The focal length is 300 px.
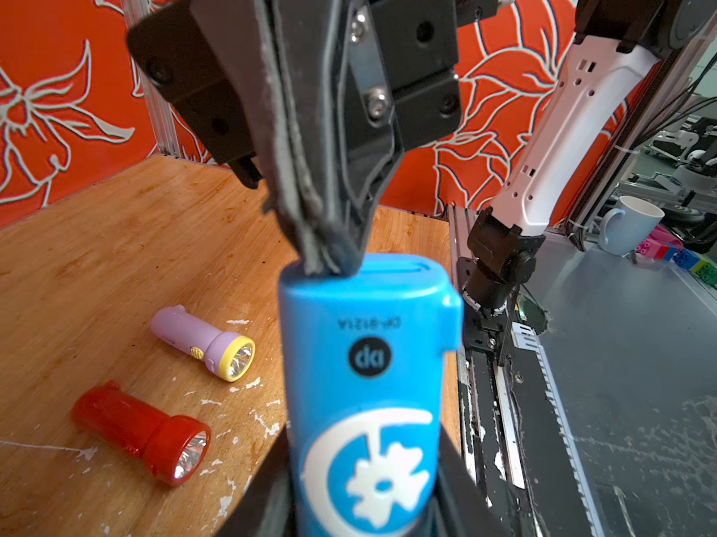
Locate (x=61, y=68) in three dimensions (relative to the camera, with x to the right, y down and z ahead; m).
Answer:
(-0.516, -0.326, 0.521)

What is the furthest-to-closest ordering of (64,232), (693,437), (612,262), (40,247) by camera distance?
(612,262) → (64,232) → (40,247) → (693,437)

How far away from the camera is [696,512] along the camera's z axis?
30.2 cm

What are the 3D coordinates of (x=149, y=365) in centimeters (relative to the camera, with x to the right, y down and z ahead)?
(-23.6, 10.2, 34.8)

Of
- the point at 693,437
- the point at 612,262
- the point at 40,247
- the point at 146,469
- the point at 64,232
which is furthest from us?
the point at 612,262

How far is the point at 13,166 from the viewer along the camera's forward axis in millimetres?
490

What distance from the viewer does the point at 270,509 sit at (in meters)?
0.068

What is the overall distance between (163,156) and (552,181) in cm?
81.0

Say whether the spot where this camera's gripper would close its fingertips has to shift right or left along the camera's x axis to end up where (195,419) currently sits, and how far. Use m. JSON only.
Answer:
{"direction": "left", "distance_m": 0.151}

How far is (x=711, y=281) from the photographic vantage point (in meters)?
0.617

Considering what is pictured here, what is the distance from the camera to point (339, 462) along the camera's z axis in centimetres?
6.2

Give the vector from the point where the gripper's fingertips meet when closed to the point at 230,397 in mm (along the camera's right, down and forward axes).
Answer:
(-140, 83, 236)

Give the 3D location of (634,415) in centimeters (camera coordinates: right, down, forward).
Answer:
(34.6, 17.3, 37.5)

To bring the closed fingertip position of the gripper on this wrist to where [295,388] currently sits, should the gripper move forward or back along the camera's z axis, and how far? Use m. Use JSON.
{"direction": "back", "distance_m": 0.034}

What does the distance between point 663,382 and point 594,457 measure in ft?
0.637

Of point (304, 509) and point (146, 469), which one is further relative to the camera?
point (146, 469)

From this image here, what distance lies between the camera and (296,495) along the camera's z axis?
0.229 feet

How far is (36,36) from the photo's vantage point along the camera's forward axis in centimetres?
47.8

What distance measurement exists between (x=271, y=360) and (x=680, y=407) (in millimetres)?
531

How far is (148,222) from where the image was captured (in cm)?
53.7

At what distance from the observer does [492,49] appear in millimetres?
552

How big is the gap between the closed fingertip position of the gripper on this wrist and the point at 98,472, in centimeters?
31.1

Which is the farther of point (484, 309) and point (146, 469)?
point (484, 309)

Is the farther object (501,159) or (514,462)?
(501,159)

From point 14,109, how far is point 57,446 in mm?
506

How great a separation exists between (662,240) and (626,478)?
24.10 inches

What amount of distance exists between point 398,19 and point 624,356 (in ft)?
1.838
